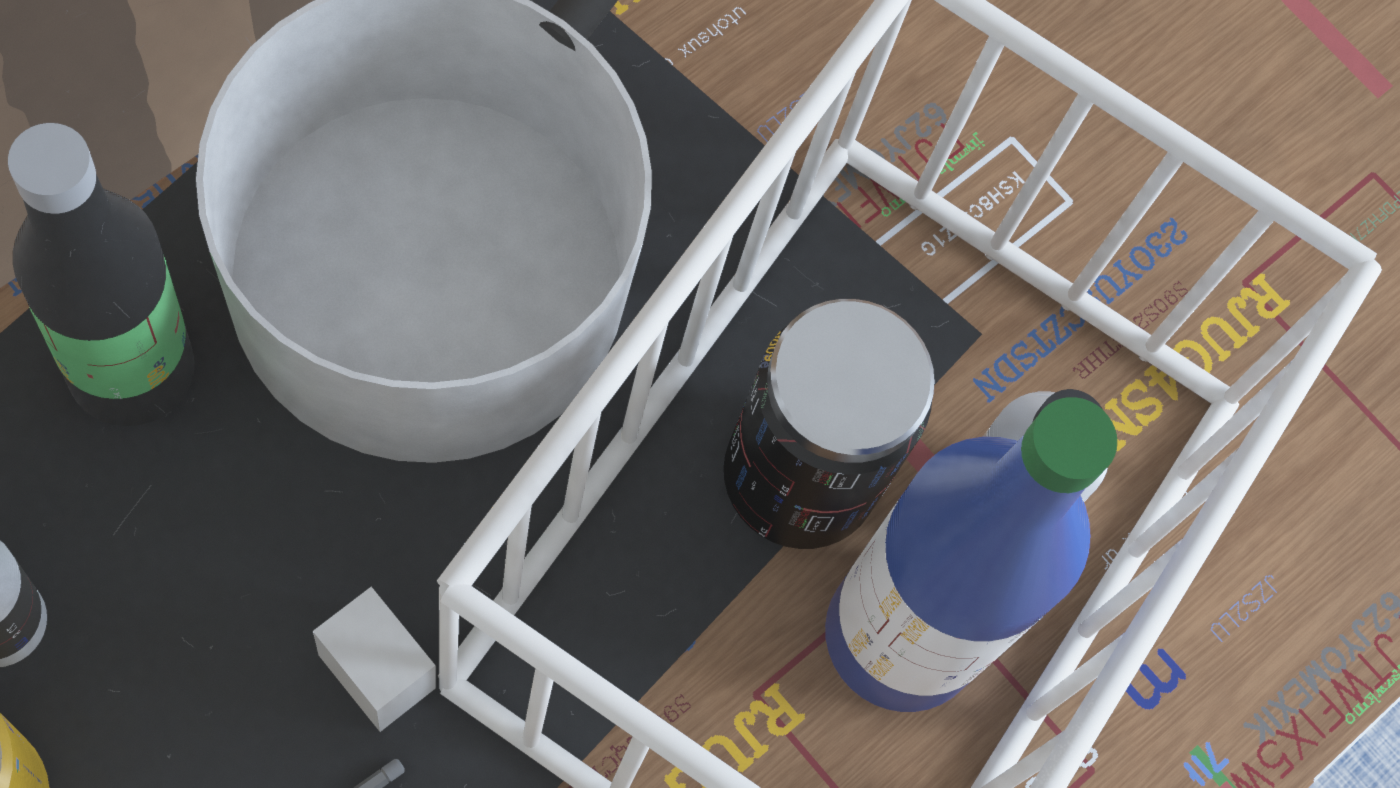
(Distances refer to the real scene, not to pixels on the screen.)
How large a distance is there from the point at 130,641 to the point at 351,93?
0.940ft

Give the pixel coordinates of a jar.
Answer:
(828, 422)

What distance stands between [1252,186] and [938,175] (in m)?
0.194

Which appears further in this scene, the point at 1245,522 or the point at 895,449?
the point at 1245,522

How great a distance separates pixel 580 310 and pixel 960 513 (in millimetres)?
302

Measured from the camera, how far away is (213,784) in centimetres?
98.5

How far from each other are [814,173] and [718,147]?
89 mm

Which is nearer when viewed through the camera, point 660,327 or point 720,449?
point 660,327

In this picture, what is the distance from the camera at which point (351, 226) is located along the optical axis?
3.531 ft

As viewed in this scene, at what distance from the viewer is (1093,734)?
843 mm

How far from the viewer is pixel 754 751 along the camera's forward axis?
1.017 m

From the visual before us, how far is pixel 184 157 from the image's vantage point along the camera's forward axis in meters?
1.662

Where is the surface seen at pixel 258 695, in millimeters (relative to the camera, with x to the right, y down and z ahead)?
(-202, 138, 1000)

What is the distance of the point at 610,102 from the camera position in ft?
3.320

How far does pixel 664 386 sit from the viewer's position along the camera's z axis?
105.7 cm

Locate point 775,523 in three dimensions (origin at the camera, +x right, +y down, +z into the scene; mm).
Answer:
(35, 60, 1019)

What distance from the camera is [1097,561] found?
1067 millimetres

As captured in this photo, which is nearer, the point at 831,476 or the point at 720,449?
the point at 831,476

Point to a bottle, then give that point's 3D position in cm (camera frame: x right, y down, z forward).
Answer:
(969, 559), at (10.3, 6.3, 83.7)
